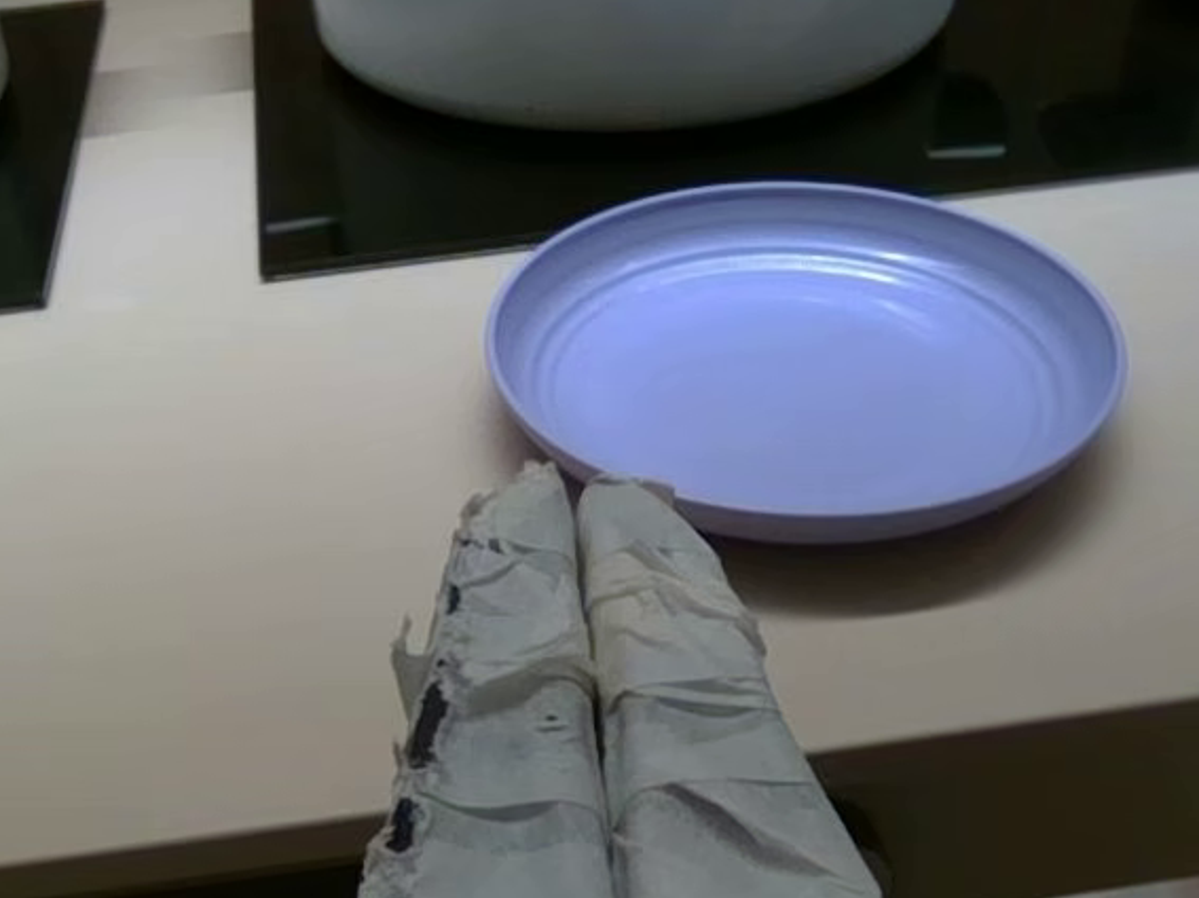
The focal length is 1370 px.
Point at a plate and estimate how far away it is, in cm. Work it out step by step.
Location: (806, 347)
Opposite edges: (489, 364), (1126, 364)
Apparent size = 1126 - 489 = 637 px
True size ≈ 19.5 cm
Distance from the camera = focal length · true size / apparent size = 1370 · 19.5 / 637 = 41.9 cm
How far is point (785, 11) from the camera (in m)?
0.554
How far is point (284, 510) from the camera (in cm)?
43.2
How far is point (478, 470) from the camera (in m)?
0.438
